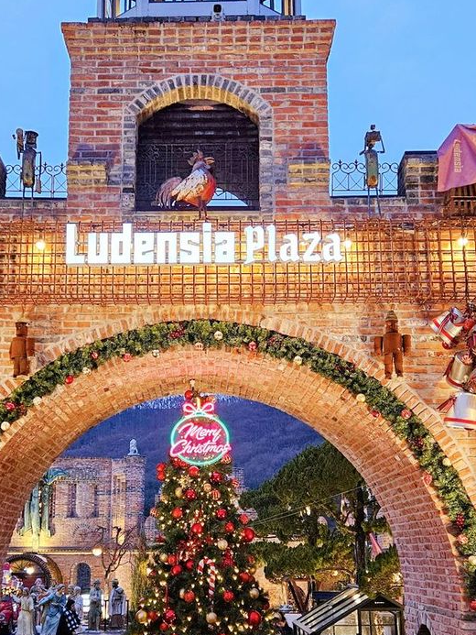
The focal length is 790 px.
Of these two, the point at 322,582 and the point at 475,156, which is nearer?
the point at 475,156

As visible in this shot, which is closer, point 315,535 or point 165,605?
point 165,605

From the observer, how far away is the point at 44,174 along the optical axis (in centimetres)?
837

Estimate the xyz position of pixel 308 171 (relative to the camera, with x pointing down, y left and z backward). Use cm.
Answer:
(-149, -71, -825)

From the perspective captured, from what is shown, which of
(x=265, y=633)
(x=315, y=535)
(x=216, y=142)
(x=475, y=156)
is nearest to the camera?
(x=475, y=156)

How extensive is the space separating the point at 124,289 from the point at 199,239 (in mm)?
885

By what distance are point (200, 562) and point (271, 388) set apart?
2163 millimetres

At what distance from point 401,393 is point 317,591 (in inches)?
784

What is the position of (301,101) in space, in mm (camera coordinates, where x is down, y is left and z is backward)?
(-2325, -676, -8689)

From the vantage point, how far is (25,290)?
25.1ft

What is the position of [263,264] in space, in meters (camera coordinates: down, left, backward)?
(-0.52, -0.24, -7.80)

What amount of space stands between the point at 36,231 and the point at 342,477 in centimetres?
1313

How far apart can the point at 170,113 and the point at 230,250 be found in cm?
303

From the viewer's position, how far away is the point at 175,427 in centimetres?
965

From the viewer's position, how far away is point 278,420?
66312 millimetres

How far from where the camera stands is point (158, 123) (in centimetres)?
1007

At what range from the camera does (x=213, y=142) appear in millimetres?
10267

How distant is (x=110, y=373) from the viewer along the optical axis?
7907 millimetres

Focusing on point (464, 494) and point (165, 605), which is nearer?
point (464, 494)

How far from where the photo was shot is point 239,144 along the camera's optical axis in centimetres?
1036

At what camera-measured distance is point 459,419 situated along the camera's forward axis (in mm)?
7211

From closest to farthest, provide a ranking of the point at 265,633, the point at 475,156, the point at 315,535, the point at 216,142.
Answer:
the point at 475,156
the point at 265,633
the point at 216,142
the point at 315,535

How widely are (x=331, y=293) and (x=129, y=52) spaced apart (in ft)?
11.8
